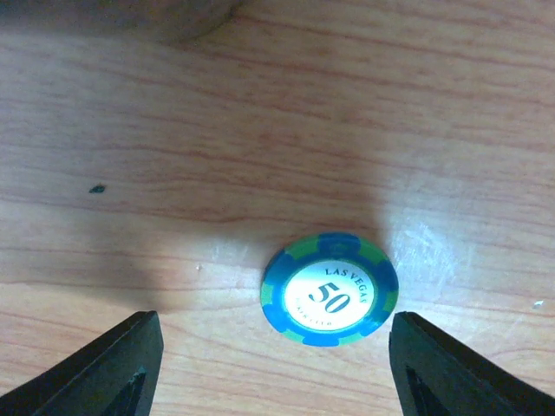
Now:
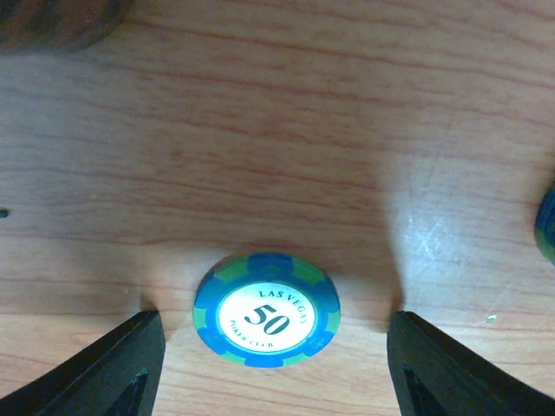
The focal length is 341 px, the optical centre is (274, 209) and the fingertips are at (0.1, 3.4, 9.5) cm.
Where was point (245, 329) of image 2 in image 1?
[307, 307]
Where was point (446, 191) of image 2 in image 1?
[503, 177]
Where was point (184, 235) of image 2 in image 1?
[260, 213]
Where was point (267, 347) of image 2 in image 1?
[326, 325]
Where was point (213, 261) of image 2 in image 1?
[285, 239]
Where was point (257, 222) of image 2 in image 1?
[329, 203]
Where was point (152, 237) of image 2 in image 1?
[230, 215]
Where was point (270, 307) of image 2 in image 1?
[333, 285]
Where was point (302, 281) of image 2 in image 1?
[366, 260]
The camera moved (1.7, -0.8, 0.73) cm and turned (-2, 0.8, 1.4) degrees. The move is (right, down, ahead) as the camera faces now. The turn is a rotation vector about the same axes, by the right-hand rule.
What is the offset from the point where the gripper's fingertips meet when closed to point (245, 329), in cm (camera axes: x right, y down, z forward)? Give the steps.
Same point in image 1: (307, 307)
Lens distortion: small
With the camera's turn undone = (307, 307) rotated by (2, -0.8, -1.4) degrees = (304, 293)
Disparity in x = 304 - 245 = 59 px
Pixels from centre = 304 - 274 = 30 px
Depth = (focal length · move right - pixels from centre · move ahead) / disparity = (341 · 1.7 - 30 · 0.73) / 59 = (579.7 - 21.9) / 59 = 557.8 / 59 = 9.5 cm
Right of the camera = (x - centre x) · depth / focal length = (245 - 274) · 9.5 / 341 = -0.8 cm
Down from the camera = (y - centre y) · depth / focal length = (329 - 209) · 9.5 / 341 = 3.3 cm
From the fingertips = (right, down, depth) - fingertips = (-0.8, 3.3, 9.5) - (0.1, 3.4, 9.5) = (-0.9, -0.1, 0.0) cm
If I closed now, would that point be between the fingertips? yes
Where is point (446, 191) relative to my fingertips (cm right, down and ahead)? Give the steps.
Same point in image 1: (503, 177)
Lens distortion: small
With the camera's turn undone = (503, 177) rotated by (2, -0.8, -1.4) degrees = (496, 160)
Disparity in x = 496 - 446 = 50 px
Pixels from centre = 496 - 274 = 222 px
Depth = (focal length · move right - pixels from centre · move ahead) / disparity = (341 · 1.7 - 222 · 0.73) / 50 = (579.7 - 162.06) / 50 = 417.64 / 50 = 8.4 cm
Right of the camera = (x - centre x) · depth / focal length = (446 - 274) · 8.4 / 341 = 4.2 cm
Down from the camera = (y - centre y) · depth / focal length = (191 - 209) · 8.4 / 341 = -0.4 cm
From the fingertips = (right, down, depth) - fingertips = (4.2, -0.4, 8.4) - (0.1, 3.4, 9.5) = (4.1, -3.8, -1.1) cm
If I closed now, would that point be between the fingertips? no
